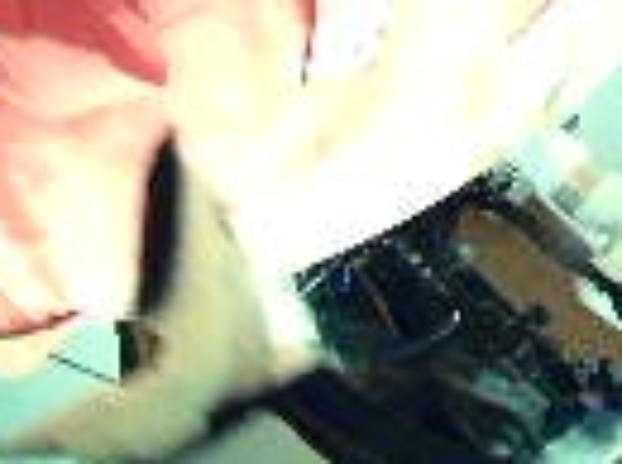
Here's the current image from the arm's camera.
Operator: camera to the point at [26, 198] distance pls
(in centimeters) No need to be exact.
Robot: About 13 centimeters
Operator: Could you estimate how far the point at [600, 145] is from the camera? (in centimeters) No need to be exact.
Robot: About 129 centimeters
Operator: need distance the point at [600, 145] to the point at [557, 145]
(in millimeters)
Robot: About 1121 millimeters
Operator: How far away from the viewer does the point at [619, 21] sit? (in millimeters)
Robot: About 377 millimeters
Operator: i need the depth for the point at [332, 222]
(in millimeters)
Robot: About 394 millimeters
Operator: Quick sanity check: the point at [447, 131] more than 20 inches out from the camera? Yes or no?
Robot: No
